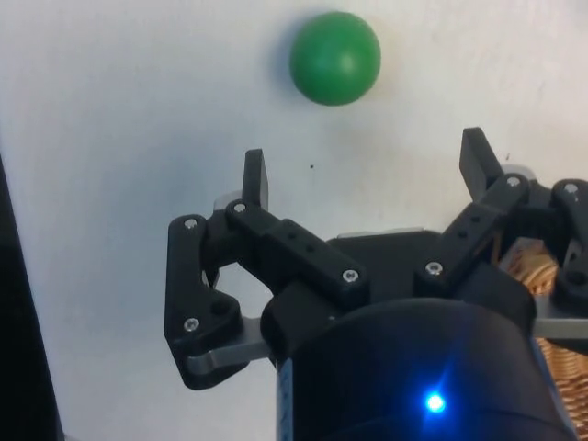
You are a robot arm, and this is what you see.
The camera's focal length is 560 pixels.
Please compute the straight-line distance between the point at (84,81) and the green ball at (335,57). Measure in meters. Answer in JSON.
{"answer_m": 0.142}
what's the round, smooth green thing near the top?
a green ball
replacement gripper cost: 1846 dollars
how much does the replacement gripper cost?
the replacement gripper costs 1846 dollars.
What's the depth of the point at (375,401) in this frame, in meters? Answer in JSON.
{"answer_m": 0.102}
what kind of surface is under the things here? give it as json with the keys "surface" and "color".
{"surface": "flat tabletop", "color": "white"}
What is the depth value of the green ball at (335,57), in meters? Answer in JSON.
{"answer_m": 0.252}
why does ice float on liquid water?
ice floats because it's less dense than liquid water.
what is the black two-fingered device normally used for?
it's a gripper, used for grabbing and holding objects.
